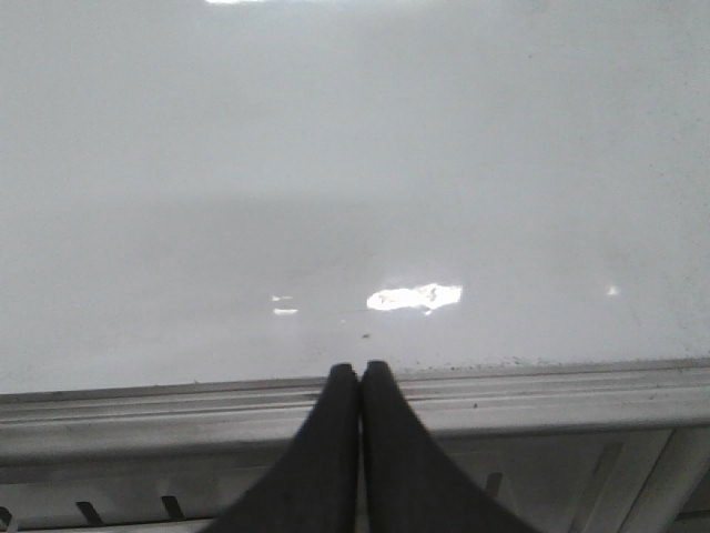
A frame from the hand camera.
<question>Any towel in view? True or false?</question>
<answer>false</answer>
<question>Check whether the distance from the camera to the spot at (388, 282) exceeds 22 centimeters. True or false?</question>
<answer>false</answer>
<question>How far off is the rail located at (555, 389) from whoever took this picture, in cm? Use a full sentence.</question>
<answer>Seen from the camera, the rail located at (555, 389) lies at a depth of 16.7 centimeters.</answer>
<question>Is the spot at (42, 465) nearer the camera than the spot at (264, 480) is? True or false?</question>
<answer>false</answer>
